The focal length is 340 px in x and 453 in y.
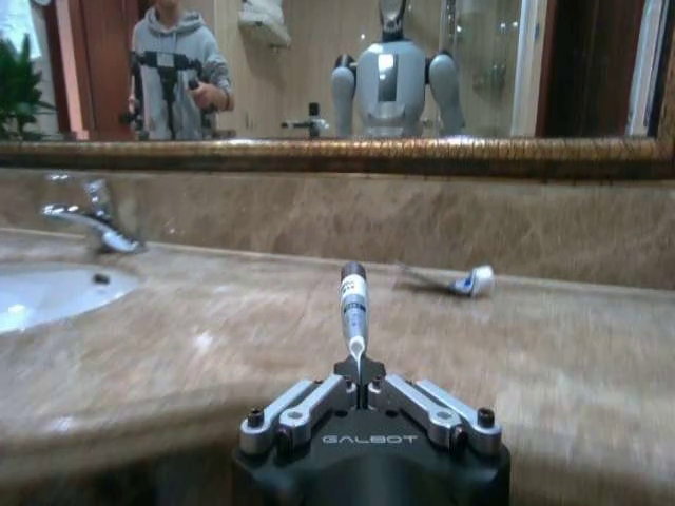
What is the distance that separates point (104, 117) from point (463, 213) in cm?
247.0

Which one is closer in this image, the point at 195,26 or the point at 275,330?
the point at 275,330

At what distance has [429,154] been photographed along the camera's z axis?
1.960ft

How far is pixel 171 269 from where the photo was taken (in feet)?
2.194

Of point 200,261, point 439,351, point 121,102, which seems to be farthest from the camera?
point 121,102

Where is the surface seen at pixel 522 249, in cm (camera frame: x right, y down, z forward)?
(31.3, -1.3, 58.5)

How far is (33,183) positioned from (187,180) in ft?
1.574

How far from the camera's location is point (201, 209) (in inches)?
29.68

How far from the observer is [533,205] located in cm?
57.2

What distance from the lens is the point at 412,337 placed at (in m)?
0.419

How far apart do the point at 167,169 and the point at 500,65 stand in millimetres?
2189

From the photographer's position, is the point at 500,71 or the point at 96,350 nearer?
the point at 96,350

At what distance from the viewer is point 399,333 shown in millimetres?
430

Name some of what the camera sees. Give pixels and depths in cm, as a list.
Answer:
- tube (461, 284): 53.3 cm

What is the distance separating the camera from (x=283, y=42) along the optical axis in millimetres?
2663

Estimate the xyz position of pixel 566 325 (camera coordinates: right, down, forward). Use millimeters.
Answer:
(297, 64, 444)

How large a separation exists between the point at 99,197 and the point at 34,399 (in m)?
0.440

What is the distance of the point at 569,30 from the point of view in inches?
54.93
